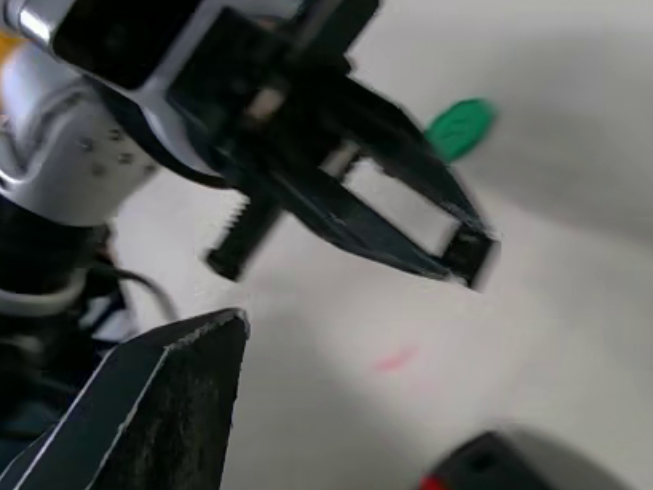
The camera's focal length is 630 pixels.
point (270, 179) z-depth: 0.189 m.
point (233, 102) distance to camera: 0.186 m.
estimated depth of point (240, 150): 0.193 m.
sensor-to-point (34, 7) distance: 0.159 m.
